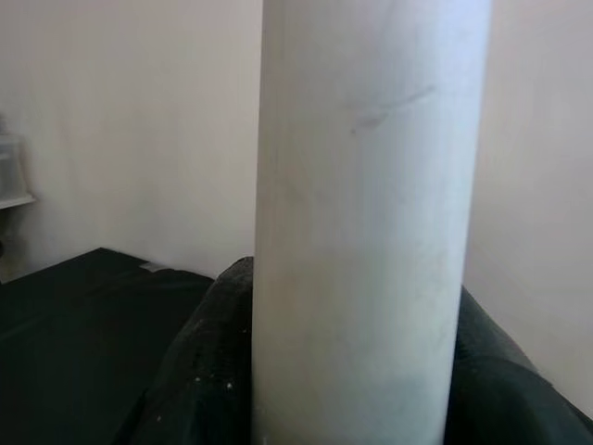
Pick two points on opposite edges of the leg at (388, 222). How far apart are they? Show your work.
Actual size ≈ 3.4 cm
Edge pixels: (255, 218), (468, 225)
Apparent size = √((468 − 255)² + (225 − 218)²) = 213 px
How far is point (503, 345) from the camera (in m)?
0.06
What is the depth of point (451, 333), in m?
0.06
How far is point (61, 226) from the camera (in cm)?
85.8
